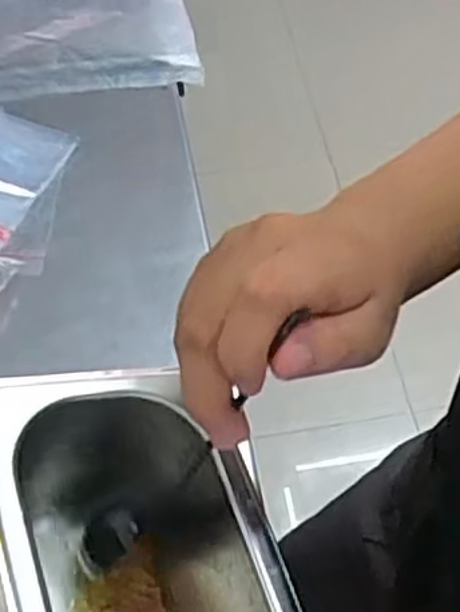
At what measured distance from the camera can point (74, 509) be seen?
1.284 feet

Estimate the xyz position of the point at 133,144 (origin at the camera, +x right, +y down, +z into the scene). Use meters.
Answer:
(-0.067, -0.111, 0.598)

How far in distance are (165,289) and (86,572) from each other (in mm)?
200

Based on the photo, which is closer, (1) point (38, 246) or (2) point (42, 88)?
(1) point (38, 246)

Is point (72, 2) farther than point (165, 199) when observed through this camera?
Yes

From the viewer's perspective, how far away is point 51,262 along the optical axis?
0.522m

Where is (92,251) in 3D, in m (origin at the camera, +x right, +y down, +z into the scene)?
(-0.087, -0.033, 0.536)

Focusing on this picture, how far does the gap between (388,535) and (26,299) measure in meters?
0.266

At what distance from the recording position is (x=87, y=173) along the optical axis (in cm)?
56.8

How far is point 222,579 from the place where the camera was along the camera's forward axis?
0.385 meters

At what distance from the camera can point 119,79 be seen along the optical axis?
617 mm

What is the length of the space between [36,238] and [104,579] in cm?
23.1

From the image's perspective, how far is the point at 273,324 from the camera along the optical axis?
0.258 meters

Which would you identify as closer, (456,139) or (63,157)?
(456,139)

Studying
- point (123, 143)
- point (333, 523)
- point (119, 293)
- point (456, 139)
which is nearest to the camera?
point (456, 139)

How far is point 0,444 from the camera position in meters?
0.322

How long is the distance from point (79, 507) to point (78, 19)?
0.385m

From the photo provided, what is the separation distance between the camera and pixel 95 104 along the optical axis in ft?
1.998

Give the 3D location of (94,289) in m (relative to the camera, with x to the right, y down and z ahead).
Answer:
(-0.084, -0.009, 0.521)

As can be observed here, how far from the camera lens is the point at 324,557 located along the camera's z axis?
0.714m

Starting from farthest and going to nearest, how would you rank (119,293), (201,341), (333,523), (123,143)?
(333,523)
(123,143)
(119,293)
(201,341)

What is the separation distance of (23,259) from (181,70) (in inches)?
7.74

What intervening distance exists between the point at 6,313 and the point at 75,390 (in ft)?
0.537
